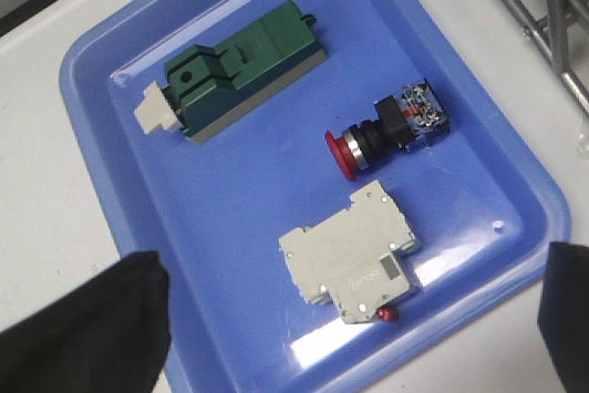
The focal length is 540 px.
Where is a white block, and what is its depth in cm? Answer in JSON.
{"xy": [355, 266], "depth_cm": 31.1}
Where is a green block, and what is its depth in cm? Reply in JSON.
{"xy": [238, 68], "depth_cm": 37.1}
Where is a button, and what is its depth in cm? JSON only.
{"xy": [384, 131], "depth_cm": 34.0}
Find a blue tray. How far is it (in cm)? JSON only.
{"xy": [100, 72], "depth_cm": 42.3}
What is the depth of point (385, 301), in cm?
30.2
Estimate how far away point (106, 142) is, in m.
0.398
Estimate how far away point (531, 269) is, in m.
0.297
